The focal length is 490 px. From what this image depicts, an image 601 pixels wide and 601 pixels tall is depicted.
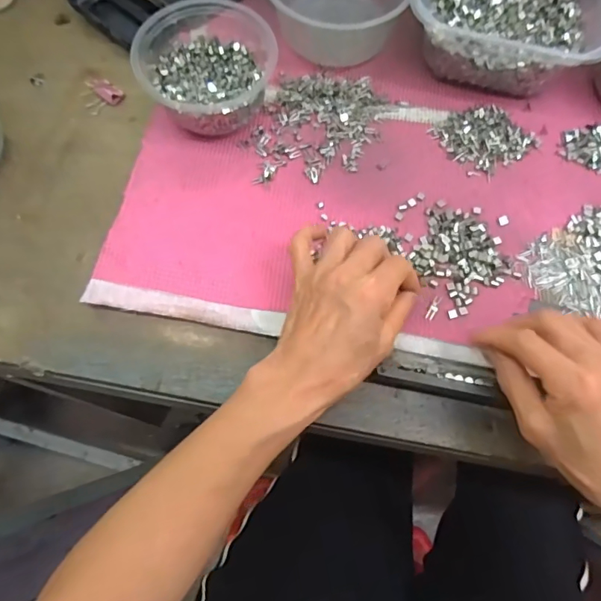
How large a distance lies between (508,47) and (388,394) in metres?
0.31

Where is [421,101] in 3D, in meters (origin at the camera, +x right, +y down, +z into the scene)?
(0.115, -0.190, 0.456)

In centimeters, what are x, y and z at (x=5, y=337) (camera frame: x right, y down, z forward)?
(-22.9, 2.9, 38.6)

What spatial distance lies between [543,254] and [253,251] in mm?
242

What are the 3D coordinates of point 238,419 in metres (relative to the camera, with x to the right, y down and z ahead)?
(-0.038, 0.074, 0.305)

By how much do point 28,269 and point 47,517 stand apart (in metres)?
0.32

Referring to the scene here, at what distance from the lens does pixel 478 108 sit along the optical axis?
17.57 inches

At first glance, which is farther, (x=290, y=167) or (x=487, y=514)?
(x=487, y=514)

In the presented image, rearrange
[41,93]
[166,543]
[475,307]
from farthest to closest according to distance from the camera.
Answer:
1. [41,93]
2. [475,307]
3. [166,543]

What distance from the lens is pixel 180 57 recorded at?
1.417ft

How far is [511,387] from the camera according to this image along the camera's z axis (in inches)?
12.35

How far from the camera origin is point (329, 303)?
309 millimetres

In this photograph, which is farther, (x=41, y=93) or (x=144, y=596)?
(x=41, y=93)

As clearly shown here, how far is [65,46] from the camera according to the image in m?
0.49

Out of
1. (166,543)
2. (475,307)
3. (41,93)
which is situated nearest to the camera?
(166,543)

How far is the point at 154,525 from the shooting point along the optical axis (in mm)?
291

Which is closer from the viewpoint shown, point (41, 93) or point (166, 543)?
point (166, 543)

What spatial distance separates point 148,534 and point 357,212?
28.1 cm

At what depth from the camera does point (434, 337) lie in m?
0.38

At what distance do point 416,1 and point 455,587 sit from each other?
54.8cm

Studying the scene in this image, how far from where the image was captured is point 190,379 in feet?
1.24

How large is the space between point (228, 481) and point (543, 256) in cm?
30.5

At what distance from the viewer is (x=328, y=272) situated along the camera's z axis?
32.4 centimetres
